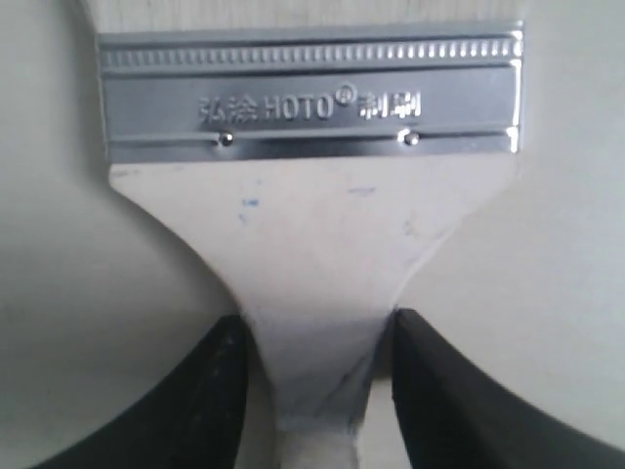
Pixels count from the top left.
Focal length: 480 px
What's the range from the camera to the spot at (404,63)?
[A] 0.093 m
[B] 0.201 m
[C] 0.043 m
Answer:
[A] 0.093 m
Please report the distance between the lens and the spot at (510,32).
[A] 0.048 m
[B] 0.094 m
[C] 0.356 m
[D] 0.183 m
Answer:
[B] 0.094 m
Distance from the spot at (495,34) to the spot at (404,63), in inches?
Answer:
0.7 in
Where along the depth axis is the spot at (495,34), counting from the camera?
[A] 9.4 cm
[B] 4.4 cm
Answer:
[A] 9.4 cm
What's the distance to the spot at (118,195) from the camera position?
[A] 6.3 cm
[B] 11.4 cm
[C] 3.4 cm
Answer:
[B] 11.4 cm
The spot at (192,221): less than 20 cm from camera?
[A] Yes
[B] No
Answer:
[A] Yes
